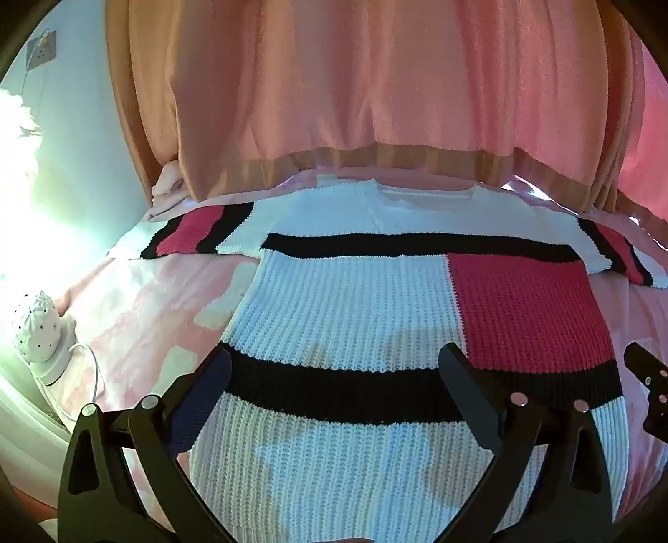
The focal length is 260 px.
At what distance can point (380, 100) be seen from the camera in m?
0.378

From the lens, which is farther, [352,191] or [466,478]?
[352,191]

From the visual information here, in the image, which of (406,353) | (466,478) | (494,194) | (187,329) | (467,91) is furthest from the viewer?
(494,194)

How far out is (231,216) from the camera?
1.372 feet

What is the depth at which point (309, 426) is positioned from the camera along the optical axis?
0.176m

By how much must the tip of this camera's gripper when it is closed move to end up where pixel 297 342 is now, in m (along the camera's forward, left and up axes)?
(0.105, 0.034, -0.028)

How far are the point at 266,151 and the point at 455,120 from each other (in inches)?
14.73

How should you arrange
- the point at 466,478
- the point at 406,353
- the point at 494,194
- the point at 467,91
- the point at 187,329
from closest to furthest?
1. the point at 466,478
2. the point at 406,353
3. the point at 187,329
4. the point at 467,91
5. the point at 494,194

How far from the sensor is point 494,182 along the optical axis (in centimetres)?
44.1

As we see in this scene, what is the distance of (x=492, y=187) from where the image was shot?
1.455ft

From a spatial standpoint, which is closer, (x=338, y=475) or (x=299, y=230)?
(x=338, y=475)

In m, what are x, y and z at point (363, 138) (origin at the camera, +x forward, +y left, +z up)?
(0.448, -0.056, 0.265)

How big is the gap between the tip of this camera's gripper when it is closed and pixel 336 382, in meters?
0.091

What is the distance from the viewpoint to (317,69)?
0.338m

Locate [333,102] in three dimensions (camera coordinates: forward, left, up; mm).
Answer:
(387, 1, 310)

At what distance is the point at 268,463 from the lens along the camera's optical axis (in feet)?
0.506

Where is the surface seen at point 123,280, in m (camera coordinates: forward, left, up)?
(0.360, 0.392, -0.009)

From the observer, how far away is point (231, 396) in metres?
0.197

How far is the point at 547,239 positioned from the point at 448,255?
0.673ft

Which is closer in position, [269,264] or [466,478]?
[466,478]

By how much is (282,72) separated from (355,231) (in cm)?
31.4

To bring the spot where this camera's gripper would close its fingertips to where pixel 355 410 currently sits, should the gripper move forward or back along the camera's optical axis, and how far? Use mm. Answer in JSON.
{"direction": "forward", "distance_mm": 53}

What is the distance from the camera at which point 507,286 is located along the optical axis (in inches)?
10.14

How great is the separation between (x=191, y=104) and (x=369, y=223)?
14.71 inches

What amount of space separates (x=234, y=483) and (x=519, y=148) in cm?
67.8

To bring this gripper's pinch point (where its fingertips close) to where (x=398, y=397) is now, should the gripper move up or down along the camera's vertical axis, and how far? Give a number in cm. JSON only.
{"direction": "down", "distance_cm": 6.3}

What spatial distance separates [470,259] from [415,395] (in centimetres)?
19.3
